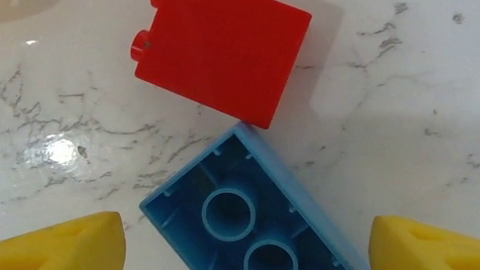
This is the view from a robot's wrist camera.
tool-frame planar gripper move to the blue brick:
Left by 0.1 centimetres; up by 0.1 centimetres
